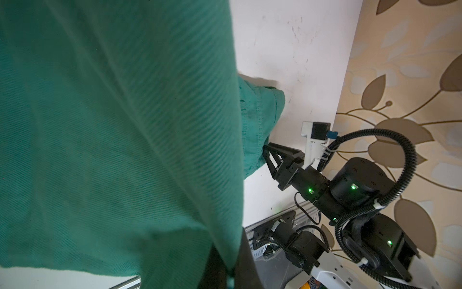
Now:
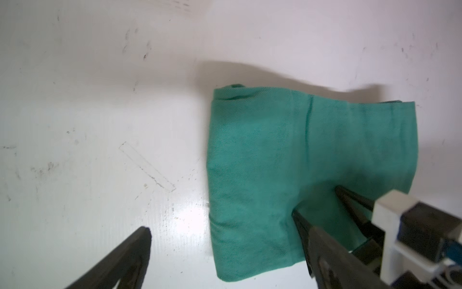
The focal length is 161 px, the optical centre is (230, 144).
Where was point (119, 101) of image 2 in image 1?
out of view
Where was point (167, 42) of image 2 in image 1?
out of view
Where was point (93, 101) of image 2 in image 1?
out of view
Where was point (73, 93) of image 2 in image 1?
out of view
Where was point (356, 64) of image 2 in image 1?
[255, 30]
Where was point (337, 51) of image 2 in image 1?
[239, 11]
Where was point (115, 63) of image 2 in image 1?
out of view
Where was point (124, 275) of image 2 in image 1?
on the gripper
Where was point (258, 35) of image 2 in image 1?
out of view
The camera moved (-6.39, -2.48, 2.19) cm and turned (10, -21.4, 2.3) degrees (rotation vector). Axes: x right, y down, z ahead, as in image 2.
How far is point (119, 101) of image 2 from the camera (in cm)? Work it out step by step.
Same point in image 1: out of view, so can't triangulate
Depth by eye ≈ 20.7 cm
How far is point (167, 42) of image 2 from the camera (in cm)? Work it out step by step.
Same point in image 1: out of view, so can't triangulate
Depth by eye ≈ 21.4 cm
